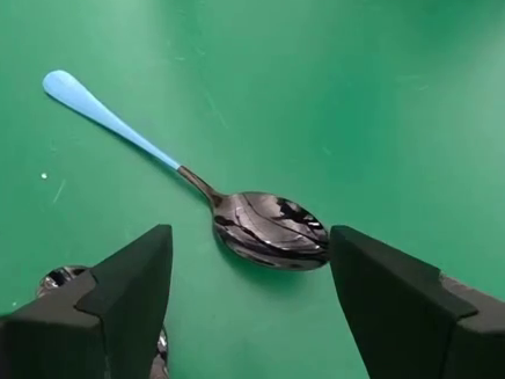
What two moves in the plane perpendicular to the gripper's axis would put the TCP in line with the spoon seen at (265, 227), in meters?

right 0.013; down 0.033

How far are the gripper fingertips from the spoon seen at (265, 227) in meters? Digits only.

0.075

